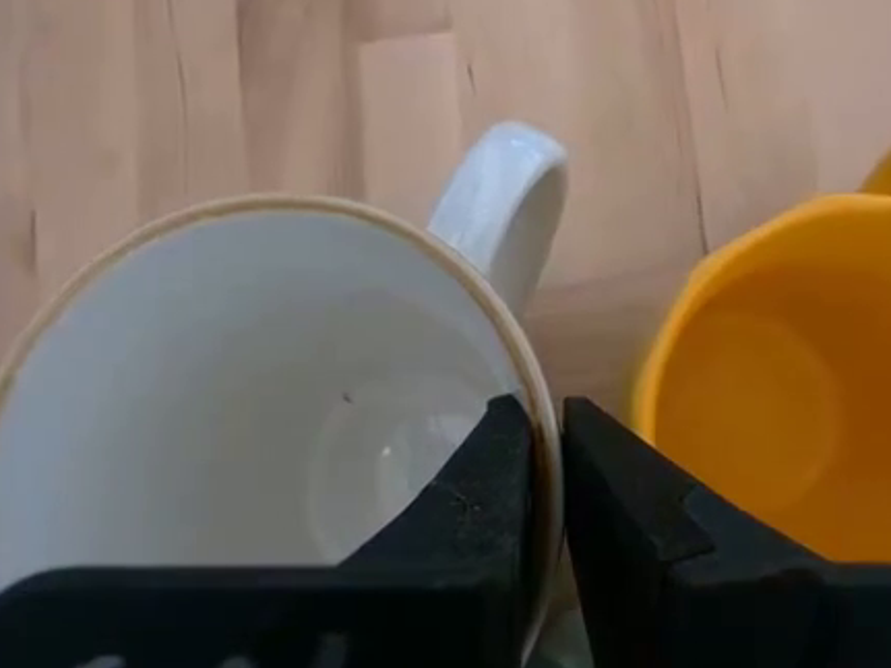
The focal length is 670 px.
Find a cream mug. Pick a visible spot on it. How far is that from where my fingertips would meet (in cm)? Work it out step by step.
Where the fingertips would meet: pixel (550, 426), depth ≈ 10.9 cm
Cream mug: pixel (249, 379), depth ≈ 13.3 cm
Forward = object depth − fingertip depth = 13.3 − 10.9 = 2.4 cm
Right of the fingertips ≈ -5.7 cm
Down from the fingertips ≈ -0.5 cm
Distance = √(forward² + right² + down²) = √(2.4² + (-5.7)² + (-0.5)²) = 6.2 cm
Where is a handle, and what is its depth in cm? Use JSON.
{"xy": [497, 214], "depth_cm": 12.4}
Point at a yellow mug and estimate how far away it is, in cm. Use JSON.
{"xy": [887, 385], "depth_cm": 17.7}
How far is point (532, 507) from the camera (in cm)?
8.9
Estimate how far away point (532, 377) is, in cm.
9.7
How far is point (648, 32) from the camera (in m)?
0.276
